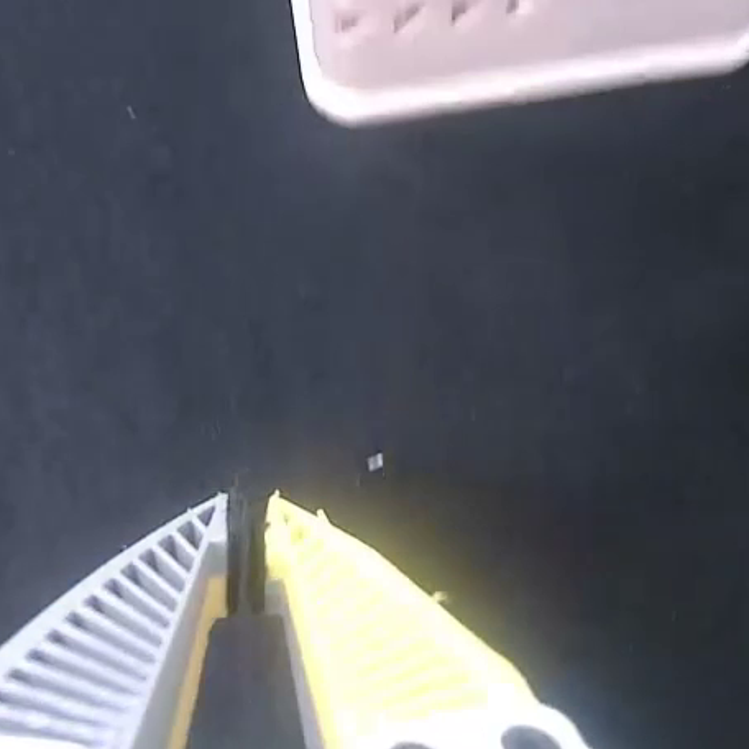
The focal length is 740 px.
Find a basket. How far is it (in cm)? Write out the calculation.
Pixel: (528, 66)
Edge pixels: (299, 63), (746, 63)
Apparent span = 746 - 299 = 447 px
Real span ~ 13.7 cm
Distance from the camera = focal length * real span / apparent span = 740 * 13.7 / 447 = 22.7 cm
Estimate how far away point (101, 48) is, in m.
0.258
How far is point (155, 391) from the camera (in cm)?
20.8
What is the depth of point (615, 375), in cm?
19.8
